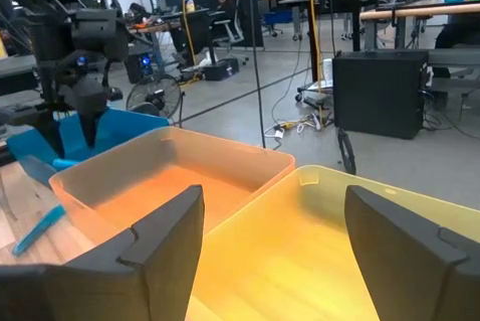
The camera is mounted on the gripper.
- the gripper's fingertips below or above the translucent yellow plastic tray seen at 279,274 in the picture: above
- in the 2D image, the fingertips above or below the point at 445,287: above
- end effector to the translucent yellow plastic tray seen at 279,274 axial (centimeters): 14.1
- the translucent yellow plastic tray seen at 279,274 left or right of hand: right
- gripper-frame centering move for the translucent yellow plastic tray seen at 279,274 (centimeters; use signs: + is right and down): (2.0, 16.0)
